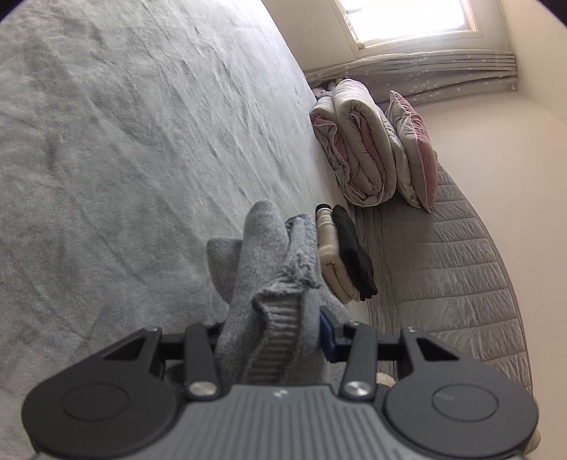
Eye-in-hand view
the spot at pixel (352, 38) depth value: 1.714 m
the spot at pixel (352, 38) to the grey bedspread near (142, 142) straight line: 2.467 m
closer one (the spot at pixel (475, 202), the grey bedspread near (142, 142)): the grey bedspread near (142, 142)
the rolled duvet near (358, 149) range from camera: 0.983 m
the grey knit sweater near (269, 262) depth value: 0.127 m
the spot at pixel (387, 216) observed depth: 1.179 m
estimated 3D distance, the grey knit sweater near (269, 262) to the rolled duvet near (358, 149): 1.001 m
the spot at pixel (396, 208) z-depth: 1.202 m
